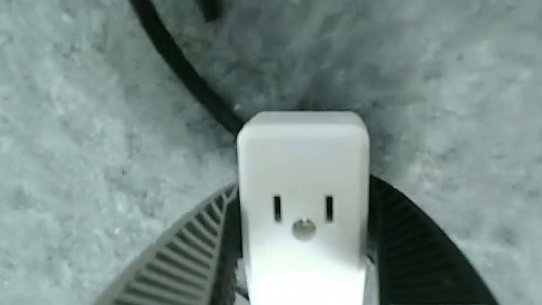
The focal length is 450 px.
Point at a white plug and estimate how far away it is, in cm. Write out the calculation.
Position in the image: (304, 160)
Edges: (242, 226), (366, 226)
Size in the image = 366 − 242 = 124 px
Physical size ≈ 3.1 cm
Distance from the camera = focal length × physical size ÷ size in the image = 450 × 3.1 ÷ 124 = 11.2 cm
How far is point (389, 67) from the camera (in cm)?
12.2
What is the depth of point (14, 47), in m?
0.141
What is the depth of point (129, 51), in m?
0.135
